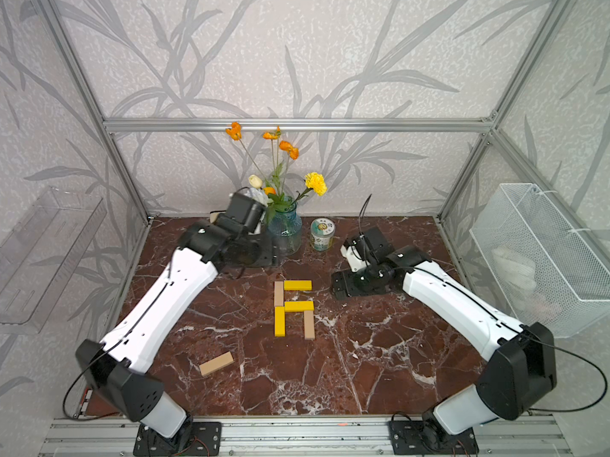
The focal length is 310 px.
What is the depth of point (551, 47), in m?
0.780
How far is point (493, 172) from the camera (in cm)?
100.3
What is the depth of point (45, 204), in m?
0.758
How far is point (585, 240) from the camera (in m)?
0.668
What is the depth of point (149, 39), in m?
0.801
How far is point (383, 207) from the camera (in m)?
1.265
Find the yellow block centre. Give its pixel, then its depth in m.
(291, 305), 0.977 m
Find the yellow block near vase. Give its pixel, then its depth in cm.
(288, 285), 103.2 cm
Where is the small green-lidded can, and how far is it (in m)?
(322, 229), 1.079 m
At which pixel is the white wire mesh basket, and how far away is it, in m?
(535, 265), 0.778 m
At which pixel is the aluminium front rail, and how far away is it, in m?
(309, 438), 0.766 m
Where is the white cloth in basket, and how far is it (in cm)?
(519, 272), 77.6 cm
